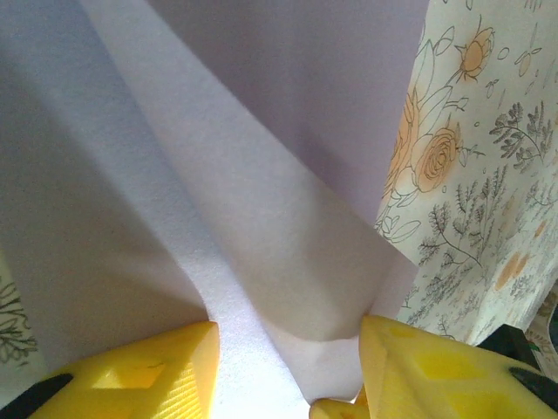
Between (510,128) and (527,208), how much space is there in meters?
0.115

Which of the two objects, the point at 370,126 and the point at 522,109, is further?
the point at 522,109

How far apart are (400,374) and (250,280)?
43 mm

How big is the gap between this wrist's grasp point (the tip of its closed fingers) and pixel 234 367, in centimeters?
2.4

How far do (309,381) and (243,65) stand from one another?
0.375 ft

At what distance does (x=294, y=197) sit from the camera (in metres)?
0.083

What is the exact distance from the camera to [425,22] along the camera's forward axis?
3.79 inches

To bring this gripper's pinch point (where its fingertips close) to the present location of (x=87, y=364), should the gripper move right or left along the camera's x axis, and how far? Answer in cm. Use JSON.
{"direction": "left", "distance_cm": 4.1}

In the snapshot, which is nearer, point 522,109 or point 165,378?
point 165,378

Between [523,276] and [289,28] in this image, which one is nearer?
[289,28]

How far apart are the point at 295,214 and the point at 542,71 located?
16.1 cm

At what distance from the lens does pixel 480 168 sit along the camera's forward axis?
0.165 metres

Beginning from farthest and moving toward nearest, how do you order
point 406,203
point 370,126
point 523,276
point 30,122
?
point 523,276 → point 406,203 → point 370,126 → point 30,122

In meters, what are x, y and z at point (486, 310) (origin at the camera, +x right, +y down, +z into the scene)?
(0.183, 0.090, 0.303)

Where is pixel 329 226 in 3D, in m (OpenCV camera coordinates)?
(0.013, 0.004, 0.092)

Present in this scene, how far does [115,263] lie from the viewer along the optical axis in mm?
68

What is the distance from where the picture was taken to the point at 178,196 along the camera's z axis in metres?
0.070

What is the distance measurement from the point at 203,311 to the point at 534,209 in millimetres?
282

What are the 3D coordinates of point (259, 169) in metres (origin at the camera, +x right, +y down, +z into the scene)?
(-0.005, -0.009, 0.077)

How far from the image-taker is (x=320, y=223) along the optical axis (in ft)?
0.295

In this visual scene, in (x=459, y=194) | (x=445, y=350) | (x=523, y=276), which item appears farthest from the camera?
(x=523, y=276)

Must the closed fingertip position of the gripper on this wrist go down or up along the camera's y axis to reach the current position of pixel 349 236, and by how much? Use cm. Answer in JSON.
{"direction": "up", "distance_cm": 2.7}

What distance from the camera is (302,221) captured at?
0.285ft

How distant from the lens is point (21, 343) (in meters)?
0.063

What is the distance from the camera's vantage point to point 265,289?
0.310 ft

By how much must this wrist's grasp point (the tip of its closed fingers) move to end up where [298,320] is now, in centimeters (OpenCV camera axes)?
(0.3, 0.0, 1.2)

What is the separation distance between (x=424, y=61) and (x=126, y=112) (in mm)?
88
